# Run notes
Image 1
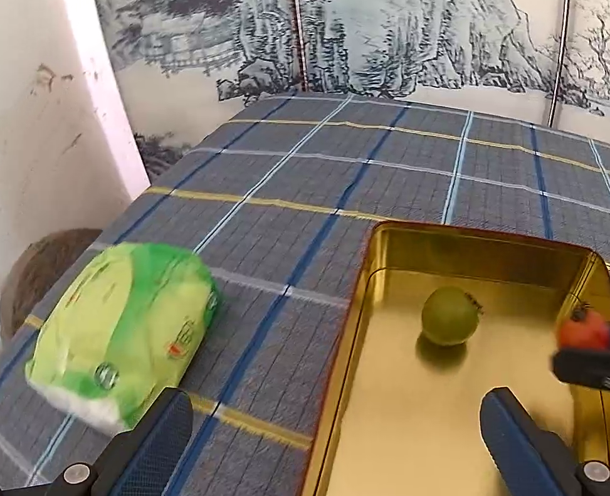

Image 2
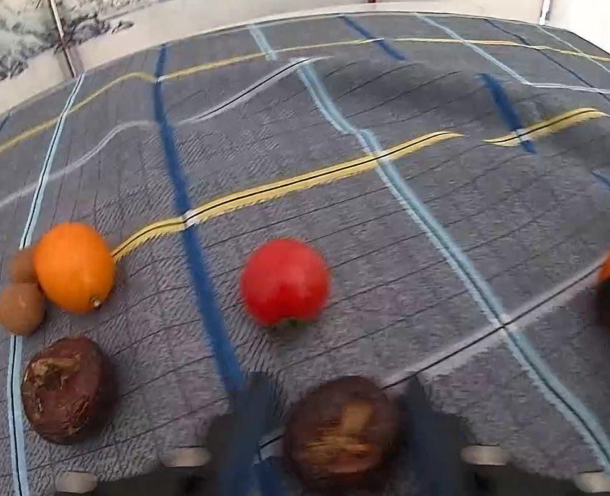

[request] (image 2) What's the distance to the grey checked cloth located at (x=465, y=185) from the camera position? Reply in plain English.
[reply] About 191 millimetres.
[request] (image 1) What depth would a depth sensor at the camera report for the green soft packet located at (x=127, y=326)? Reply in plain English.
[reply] About 217 millimetres.
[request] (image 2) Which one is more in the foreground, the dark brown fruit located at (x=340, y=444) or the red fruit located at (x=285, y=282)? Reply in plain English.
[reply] That's the dark brown fruit.
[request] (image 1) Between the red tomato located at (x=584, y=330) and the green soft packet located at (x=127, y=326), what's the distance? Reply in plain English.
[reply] ~257 millimetres
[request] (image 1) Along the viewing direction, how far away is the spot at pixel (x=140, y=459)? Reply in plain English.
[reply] Somewhere near 75 millimetres.
